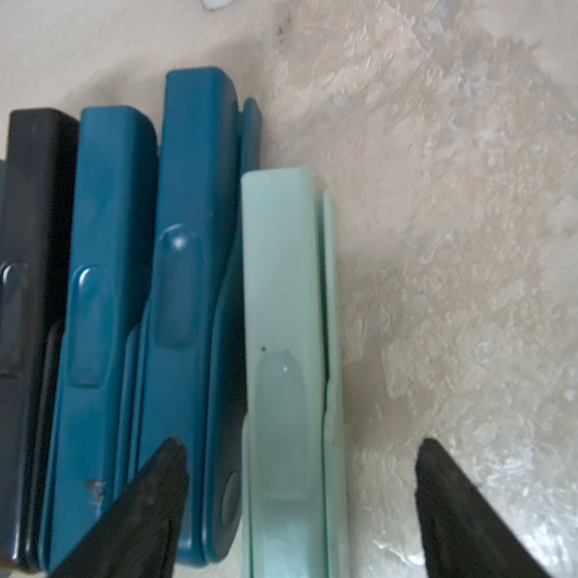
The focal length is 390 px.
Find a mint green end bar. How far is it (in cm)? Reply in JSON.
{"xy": [293, 433], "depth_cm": 10.5}
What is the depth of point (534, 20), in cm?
13.9
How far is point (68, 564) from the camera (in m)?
0.061
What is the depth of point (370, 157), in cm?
14.4
